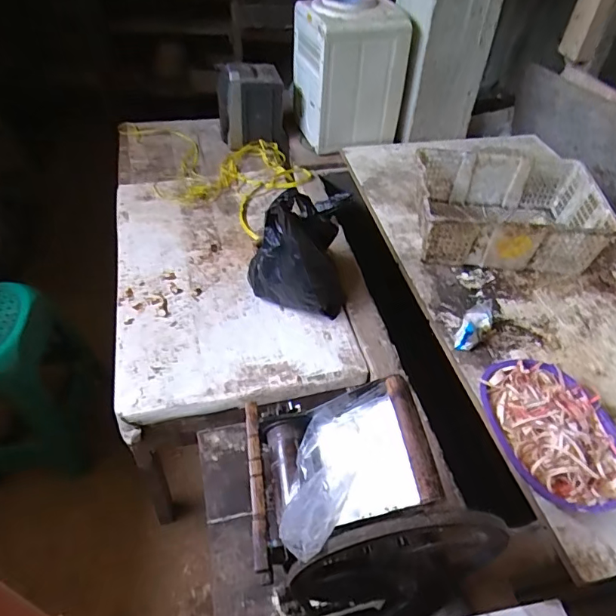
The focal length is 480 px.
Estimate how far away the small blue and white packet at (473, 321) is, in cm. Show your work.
Endpoints: (493, 302), (453, 348)
Physical size ≈ 13.8 cm
Size in the image = √((493 − 453)² + (348 − 302)²) = 61 px
Depth = focal length × physical size ÷ size in the image = 480 × 13.8 ÷ 61 = 108.6 cm
